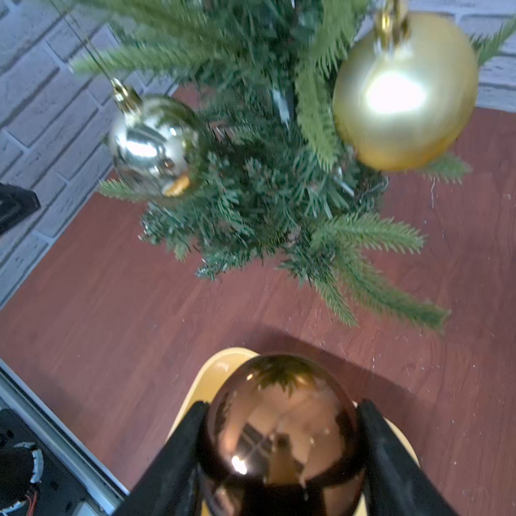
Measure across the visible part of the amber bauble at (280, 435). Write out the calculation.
Real span ≈ 4.2 cm
Opposite edges: (201, 435), (361, 435)
Apparent span = 361 − 201 = 160 px
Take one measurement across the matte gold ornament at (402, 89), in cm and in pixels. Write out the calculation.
Real span ≈ 5.3 cm
Opposite edges: (349, 54), (462, 128)
Apparent span = √((462 − 349)² + (128 − 54)²) = 135 px
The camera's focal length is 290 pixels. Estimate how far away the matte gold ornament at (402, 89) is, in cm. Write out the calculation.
Depth = focal length × real span ÷ apparent span = 290 × 5.3 ÷ 135 = 11.4 cm
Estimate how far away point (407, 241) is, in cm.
18.8
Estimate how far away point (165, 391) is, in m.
0.398
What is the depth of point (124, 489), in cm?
35.9
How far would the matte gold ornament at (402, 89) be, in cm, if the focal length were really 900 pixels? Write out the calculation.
Depth = focal length × real span ÷ apparent span = 900 × 5.3 ÷ 135 = 35.3 cm
